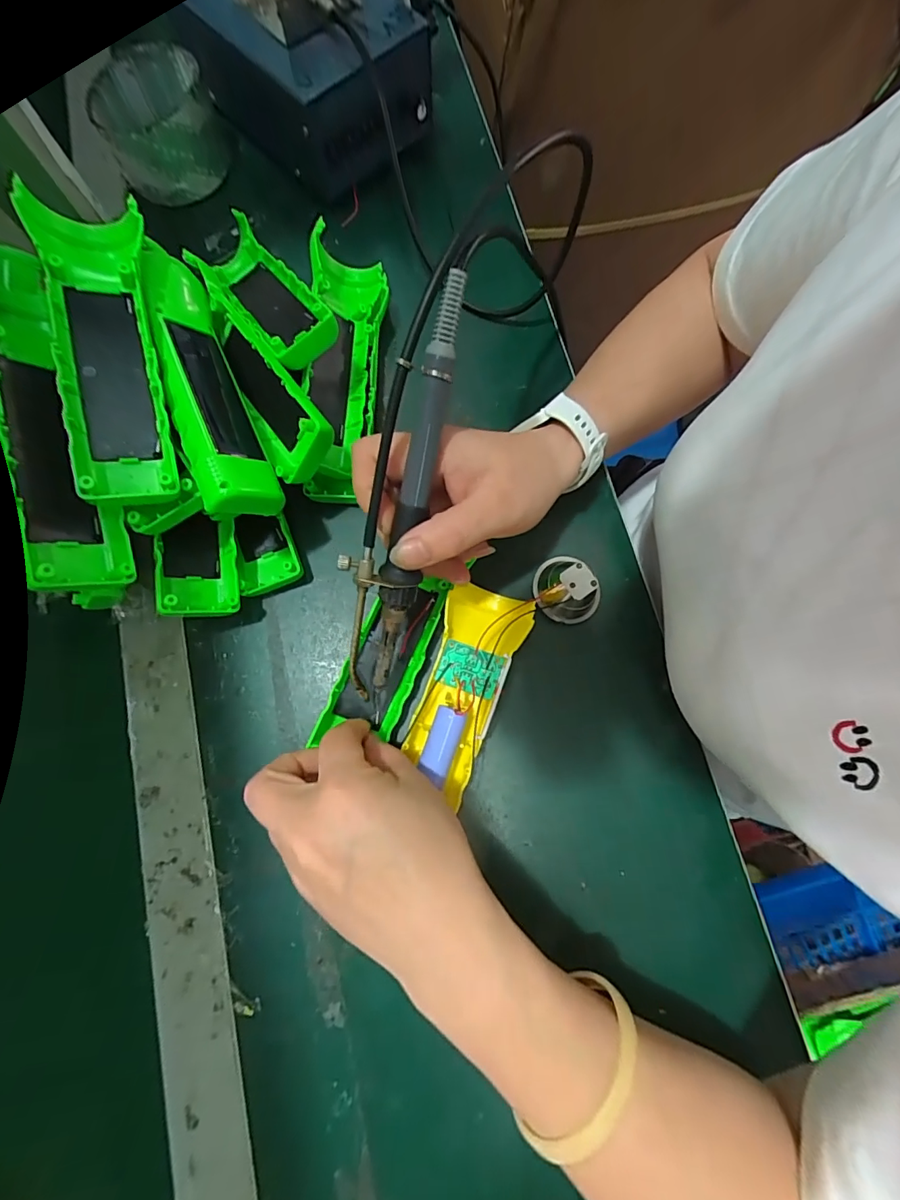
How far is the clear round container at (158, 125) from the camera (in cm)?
36.0
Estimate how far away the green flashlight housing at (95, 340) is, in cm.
23.8
